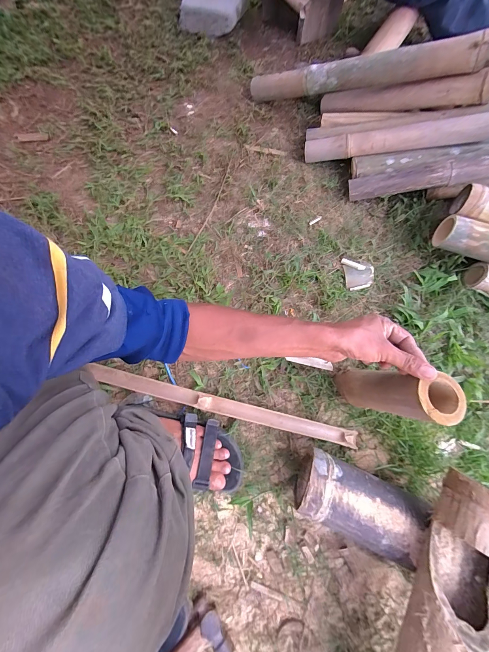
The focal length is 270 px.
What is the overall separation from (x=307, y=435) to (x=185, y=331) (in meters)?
0.372

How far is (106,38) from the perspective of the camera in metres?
0.858

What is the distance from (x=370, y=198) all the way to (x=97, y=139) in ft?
2.620

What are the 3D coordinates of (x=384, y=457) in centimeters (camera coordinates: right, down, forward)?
(25.5, 23.6, 56.8)

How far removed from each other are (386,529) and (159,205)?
79.7 centimetres

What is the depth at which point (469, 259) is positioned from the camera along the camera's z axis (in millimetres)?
659

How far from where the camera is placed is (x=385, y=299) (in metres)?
0.676

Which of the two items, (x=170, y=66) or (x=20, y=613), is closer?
(x=20, y=613)

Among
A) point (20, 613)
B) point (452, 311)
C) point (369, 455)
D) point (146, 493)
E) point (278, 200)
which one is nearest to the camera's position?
point (20, 613)

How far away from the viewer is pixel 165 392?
585 millimetres

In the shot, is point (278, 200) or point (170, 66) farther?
point (170, 66)

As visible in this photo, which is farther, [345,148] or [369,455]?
[345,148]

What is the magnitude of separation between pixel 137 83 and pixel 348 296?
3.132 ft

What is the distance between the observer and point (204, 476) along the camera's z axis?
1.733 feet

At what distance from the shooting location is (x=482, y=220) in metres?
0.592

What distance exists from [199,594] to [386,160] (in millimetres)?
993

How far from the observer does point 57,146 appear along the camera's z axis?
2.357 feet

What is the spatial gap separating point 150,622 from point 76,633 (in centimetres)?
3.9

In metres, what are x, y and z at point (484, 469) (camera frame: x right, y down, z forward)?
(0.440, 0.256, 0.581)

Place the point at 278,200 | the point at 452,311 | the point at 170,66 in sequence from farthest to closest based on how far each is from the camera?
the point at 170,66 → the point at 278,200 → the point at 452,311

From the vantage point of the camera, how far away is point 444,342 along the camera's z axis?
626mm

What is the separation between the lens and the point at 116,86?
78.6 centimetres

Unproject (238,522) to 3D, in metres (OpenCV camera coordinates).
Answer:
(-0.017, 0.360, 0.566)
